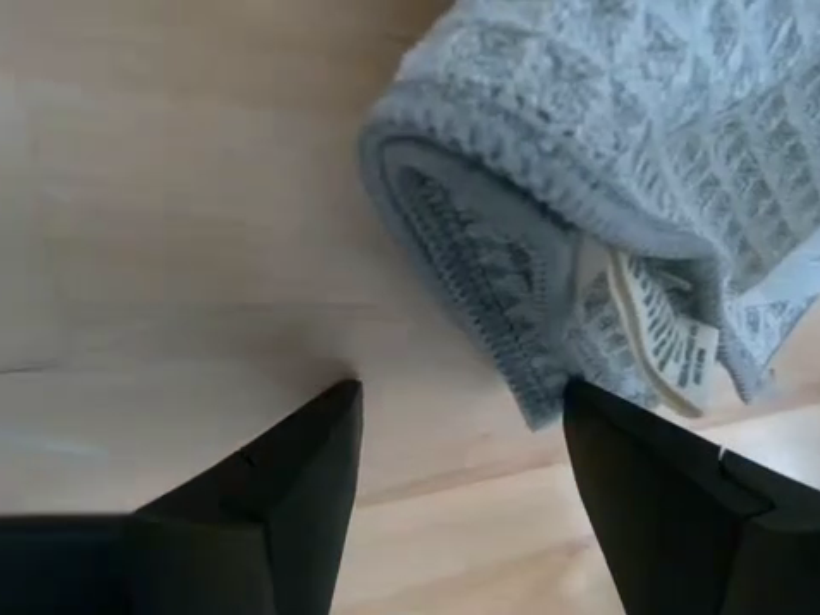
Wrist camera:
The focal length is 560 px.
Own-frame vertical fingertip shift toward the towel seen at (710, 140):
up
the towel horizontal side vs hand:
right
